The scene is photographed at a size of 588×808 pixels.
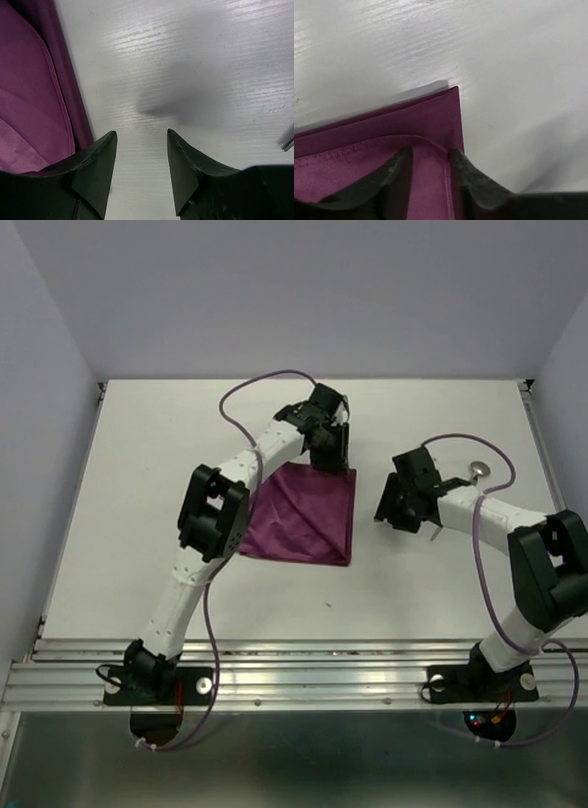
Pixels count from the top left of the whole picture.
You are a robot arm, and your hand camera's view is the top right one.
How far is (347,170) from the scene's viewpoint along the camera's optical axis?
0.517 feet

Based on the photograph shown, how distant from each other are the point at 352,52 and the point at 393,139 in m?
0.061

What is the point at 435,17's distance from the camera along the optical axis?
153mm

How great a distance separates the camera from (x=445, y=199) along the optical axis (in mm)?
202

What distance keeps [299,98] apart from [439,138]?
0.093 m

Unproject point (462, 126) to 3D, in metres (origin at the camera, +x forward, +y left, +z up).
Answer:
(0.189, -0.017, -0.013)

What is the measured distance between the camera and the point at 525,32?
0.599ft

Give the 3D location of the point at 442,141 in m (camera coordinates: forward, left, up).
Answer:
(0.181, -0.001, -0.023)

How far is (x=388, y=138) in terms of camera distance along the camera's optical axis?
16.2cm

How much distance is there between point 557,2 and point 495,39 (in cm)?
5.8

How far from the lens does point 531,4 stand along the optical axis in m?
0.177

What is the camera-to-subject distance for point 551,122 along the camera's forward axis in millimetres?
227

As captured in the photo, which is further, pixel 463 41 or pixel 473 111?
pixel 473 111

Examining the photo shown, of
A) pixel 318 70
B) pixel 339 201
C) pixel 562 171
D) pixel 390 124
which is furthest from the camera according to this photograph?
pixel 562 171

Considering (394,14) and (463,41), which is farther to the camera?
(463,41)

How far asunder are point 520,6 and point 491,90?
61 millimetres

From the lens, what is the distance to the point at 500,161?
21.8cm

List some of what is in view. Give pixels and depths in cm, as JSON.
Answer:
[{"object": "stitched hem", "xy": [425, 141], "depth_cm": 17.5}]
